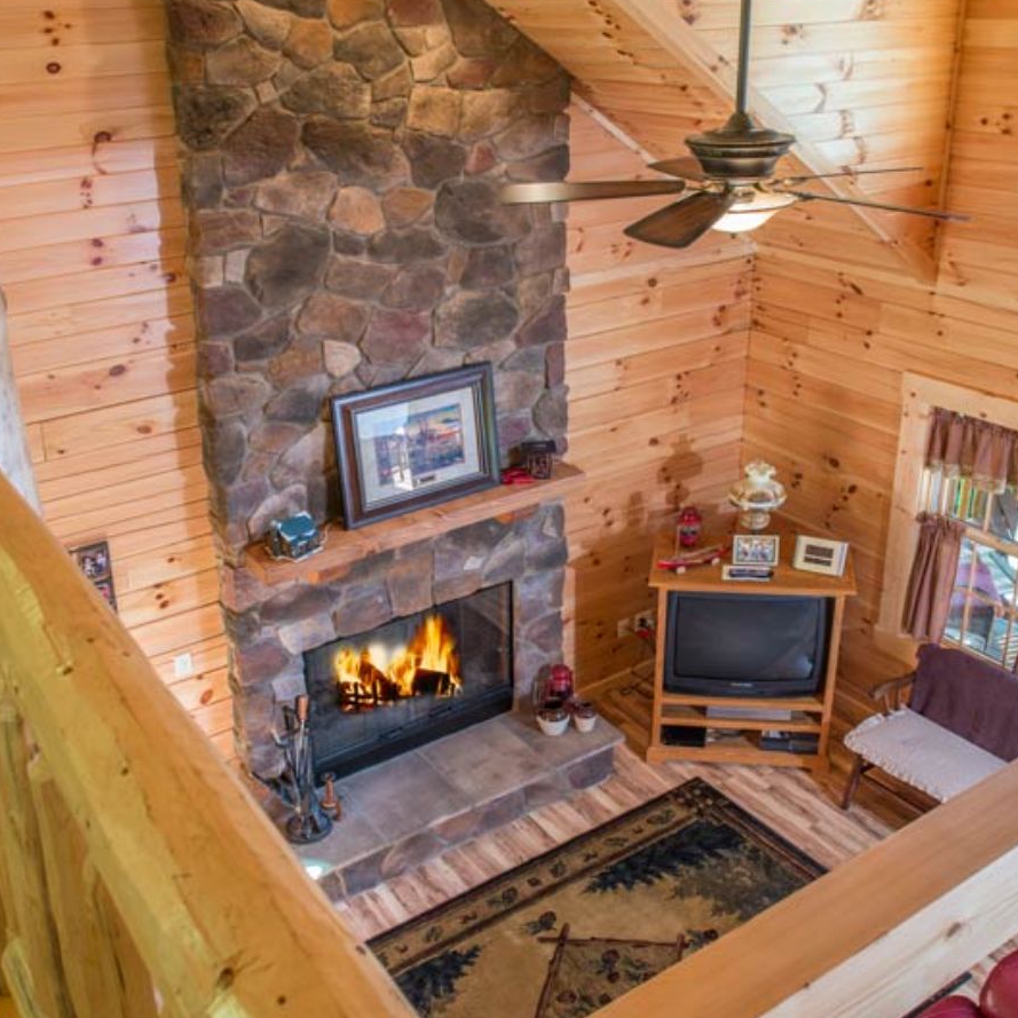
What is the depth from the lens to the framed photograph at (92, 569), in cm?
438.3
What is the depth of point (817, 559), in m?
5.762
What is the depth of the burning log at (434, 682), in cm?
558.6
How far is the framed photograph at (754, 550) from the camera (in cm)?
571.1
